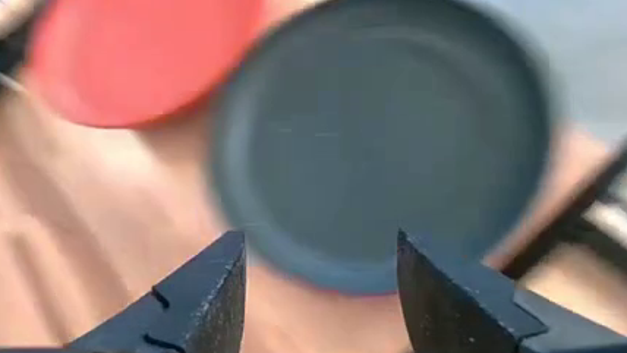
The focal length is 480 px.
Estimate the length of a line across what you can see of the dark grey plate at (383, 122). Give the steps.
Real span ≈ 18.4 cm
Edge pixels: (221, 199), (543, 75)
Apparent span = √((543 - 221)² + (199 - 75)²) = 345 px
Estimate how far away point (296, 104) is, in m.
0.308
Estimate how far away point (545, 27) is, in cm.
136.0
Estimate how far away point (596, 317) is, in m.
0.353
